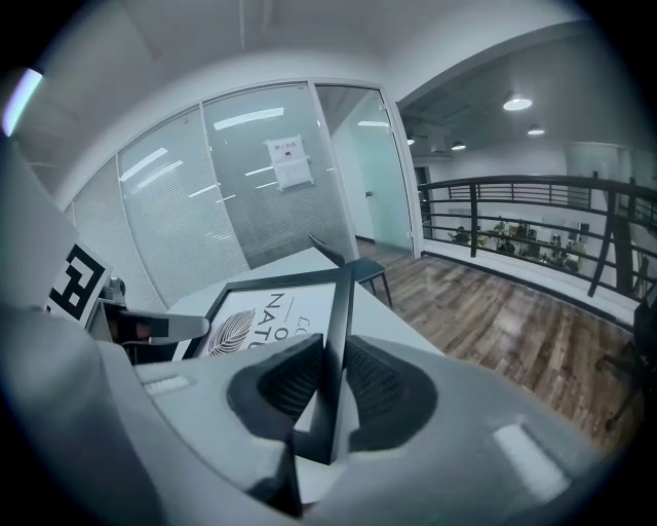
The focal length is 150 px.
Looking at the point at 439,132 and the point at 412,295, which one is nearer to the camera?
the point at 412,295

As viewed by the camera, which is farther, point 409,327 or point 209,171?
point 209,171

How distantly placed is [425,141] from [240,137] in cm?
510.0

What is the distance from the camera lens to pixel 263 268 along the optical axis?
2.870 feet

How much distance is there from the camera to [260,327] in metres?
0.14

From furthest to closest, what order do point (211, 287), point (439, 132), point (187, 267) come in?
point (439, 132), point (187, 267), point (211, 287)

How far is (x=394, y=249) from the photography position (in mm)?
2476

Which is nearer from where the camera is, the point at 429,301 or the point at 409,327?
the point at 409,327

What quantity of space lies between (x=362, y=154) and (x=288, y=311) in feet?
9.10

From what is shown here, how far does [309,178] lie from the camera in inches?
54.64

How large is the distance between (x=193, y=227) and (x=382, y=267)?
171.2 cm

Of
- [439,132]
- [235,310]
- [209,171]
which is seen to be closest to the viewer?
[235,310]

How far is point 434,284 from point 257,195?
1.95 m

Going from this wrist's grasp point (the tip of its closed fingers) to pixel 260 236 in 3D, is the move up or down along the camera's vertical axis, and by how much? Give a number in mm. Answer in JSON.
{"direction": "up", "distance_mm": 260}

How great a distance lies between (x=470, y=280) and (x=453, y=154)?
6.18 meters

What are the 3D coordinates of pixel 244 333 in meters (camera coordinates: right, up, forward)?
(-0.086, -0.075, 0.137)

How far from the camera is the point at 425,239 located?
88.70 inches

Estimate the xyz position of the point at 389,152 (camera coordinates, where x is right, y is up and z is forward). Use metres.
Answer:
(0.787, 1.410, 1.758)

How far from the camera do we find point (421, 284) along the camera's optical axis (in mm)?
1523

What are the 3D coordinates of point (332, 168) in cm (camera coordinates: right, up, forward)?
(2.0, 90.1, 143.4)

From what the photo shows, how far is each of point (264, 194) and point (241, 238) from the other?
17.91 inches

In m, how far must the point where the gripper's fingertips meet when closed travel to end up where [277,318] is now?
0.06

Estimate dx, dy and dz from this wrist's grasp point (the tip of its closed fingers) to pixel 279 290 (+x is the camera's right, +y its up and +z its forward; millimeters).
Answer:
(-49, 18, 59)

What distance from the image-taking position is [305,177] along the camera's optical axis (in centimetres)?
137.1

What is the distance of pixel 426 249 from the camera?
206.7 cm

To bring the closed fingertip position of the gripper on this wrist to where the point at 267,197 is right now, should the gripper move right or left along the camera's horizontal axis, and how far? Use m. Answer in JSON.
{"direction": "left", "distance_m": 0.564}

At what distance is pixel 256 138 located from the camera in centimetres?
112.7
